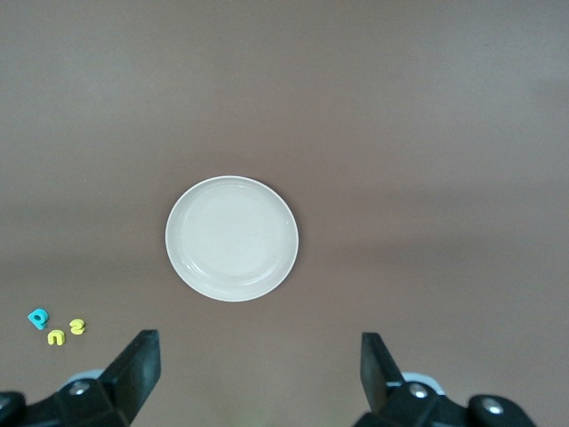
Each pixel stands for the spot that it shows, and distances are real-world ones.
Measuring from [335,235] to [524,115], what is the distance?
32.7cm

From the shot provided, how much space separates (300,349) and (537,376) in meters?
0.429

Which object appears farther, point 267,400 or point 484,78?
point 267,400

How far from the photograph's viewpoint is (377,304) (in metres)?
0.573

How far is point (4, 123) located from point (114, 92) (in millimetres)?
169

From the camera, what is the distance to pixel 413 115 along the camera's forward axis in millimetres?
497

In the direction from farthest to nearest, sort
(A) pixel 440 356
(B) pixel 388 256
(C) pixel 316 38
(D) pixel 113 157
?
(A) pixel 440 356 → (B) pixel 388 256 → (D) pixel 113 157 → (C) pixel 316 38

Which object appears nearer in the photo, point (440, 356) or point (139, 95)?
point (139, 95)

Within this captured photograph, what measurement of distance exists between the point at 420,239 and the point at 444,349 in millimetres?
210

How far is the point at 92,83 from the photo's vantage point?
483 mm

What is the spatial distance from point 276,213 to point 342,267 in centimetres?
14.1

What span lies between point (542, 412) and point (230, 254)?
2.091ft

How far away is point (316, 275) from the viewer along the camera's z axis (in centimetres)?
55.9

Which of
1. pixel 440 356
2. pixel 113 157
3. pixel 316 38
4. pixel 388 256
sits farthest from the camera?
pixel 440 356

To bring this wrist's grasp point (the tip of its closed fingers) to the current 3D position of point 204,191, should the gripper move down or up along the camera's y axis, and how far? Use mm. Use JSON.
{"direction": "up", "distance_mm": 94}

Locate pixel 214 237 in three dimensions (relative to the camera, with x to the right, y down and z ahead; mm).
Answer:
(-112, 36, 535)

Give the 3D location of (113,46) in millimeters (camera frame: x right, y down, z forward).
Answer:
(-240, -233, 471)

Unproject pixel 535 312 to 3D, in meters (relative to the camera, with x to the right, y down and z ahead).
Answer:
(0.423, 0.166, 0.579)

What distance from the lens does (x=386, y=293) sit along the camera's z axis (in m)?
0.567

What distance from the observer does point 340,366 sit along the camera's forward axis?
60.3 cm

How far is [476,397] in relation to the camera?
3.99 inches

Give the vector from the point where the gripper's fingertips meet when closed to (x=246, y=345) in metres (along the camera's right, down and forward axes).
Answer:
(-0.058, 0.165, 0.427)

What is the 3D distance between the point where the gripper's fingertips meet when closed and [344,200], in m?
0.386

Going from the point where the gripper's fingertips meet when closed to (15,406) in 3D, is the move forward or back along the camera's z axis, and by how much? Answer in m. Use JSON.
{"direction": "back", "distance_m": 0.069}

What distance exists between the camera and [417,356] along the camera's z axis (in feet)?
1.958

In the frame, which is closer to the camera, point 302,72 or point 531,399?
point 302,72

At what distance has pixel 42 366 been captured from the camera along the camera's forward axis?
1.966 feet
